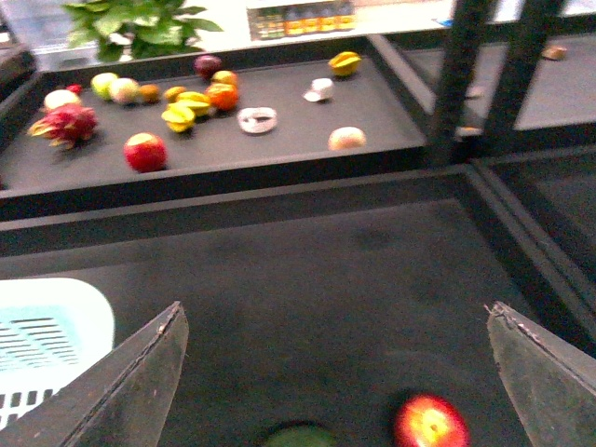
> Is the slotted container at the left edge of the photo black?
No, the slotted container at the left edge is white.
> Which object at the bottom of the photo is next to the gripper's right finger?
A round red object is next to the gripper's right finger.
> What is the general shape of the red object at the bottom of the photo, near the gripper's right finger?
It is round.
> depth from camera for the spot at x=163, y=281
64.6 cm
